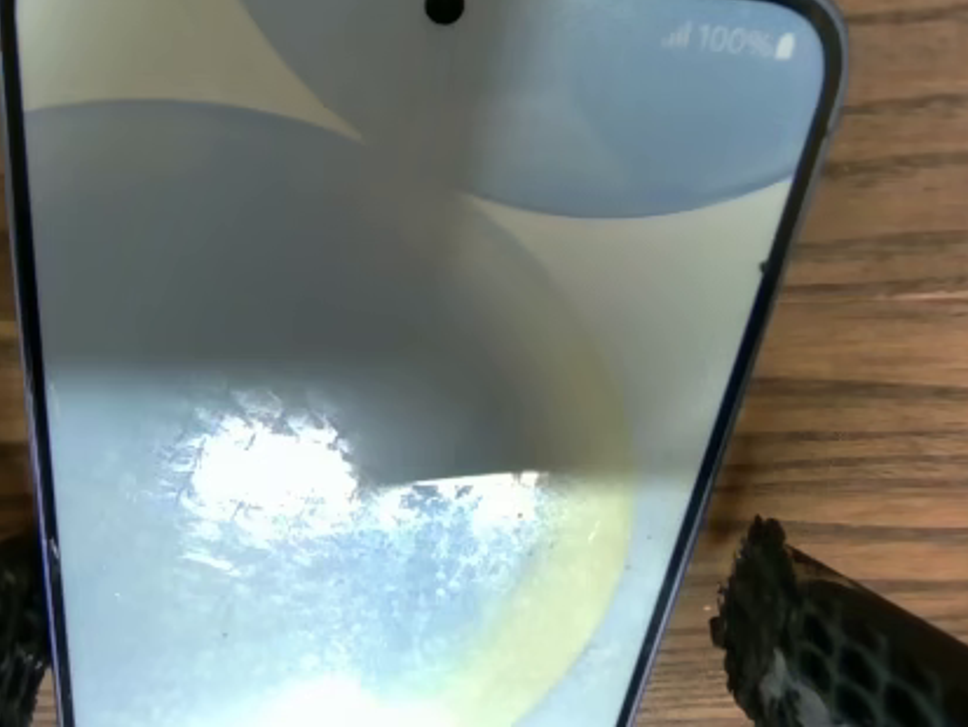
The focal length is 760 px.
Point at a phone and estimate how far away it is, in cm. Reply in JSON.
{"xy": [411, 160], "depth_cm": 7.4}
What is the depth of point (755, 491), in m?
0.098
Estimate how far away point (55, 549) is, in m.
0.090
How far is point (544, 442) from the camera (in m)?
0.088
